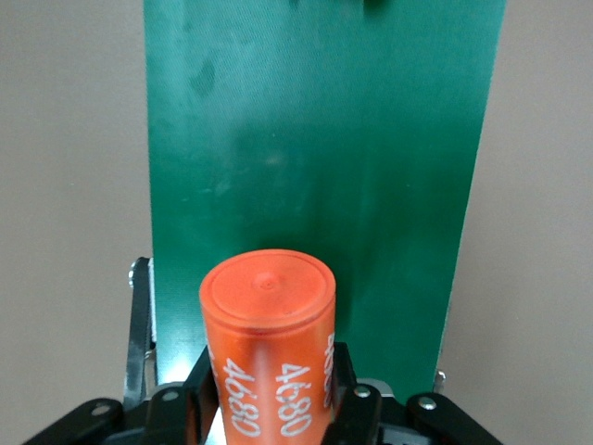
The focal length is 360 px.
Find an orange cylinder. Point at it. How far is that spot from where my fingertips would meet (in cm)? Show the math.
Where the fingertips would meet: pixel (276, 362), depth ≈ 16.4 cm
Orange cylinder: pixel (269, 300), depth ≈ 11.7 cm
Forward = object depth - fingertip depth = 11.7 - 16.4 = -4.7 cm
Right of the fingertips ≈ 0.0 cm
Down from the fingertips ≈ -3.8 cm
Distance = √(forward² + right² + down²) = √((-4.7)² + 0.0² + (-3.8)²) = 6.0 cm
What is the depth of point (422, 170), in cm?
16.0
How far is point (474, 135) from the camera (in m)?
0.155
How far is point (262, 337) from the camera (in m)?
0.110
